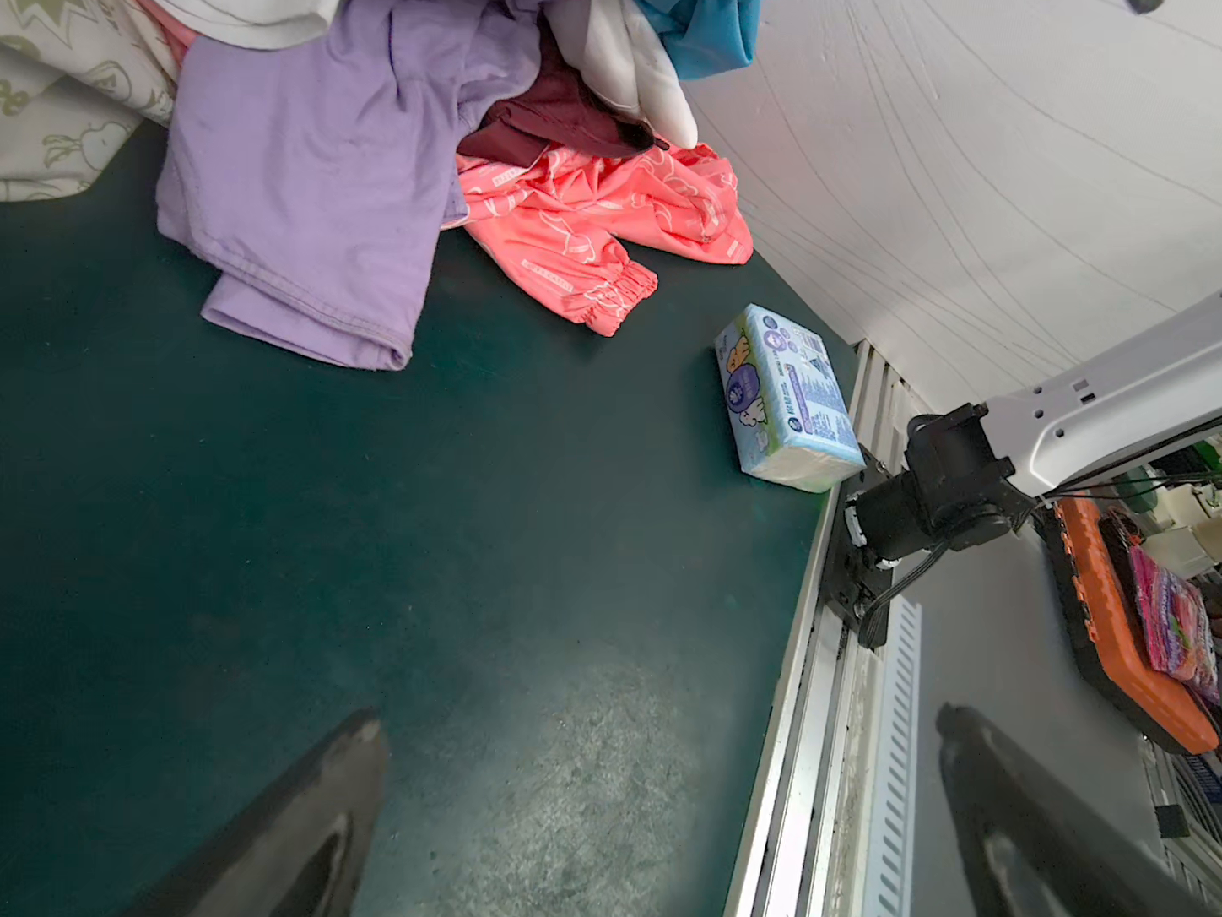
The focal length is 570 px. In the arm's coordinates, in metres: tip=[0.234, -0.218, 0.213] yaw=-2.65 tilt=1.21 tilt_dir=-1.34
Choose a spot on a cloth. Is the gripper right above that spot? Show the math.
Cloth: pixel (318, 172)
Going straight down, the gripper lands at: (369, 845)
Offset right in the picture ≈ -0.117 m
Offset up in the picture ≈ 0.269 m
Picture right, in the arm's axes = (cos(yaw), sin(yaw)) = (cos(-2.65), sin(-2.65)) = (-0.882, -0.472)
Picture up, in the arm's axes = (-sin(yaw), cos(yaw)) = (0.472, -0.882)
Move = offset right × picture right + offset up × picture up = -0.117 × (-0.882, -0.472) + 0.269 × (0.472, -0.882) = (0.230, -0.182) m
Target = tip + move = (0.234, -0.218) + (0.230, -0.182) = (0.464, -0.400) m
Length of the move = √(0.230² + (-0.182)²) = 0.293 m
Lined up (within 0.02 m)? 0.293 ≥ 0.02, so no
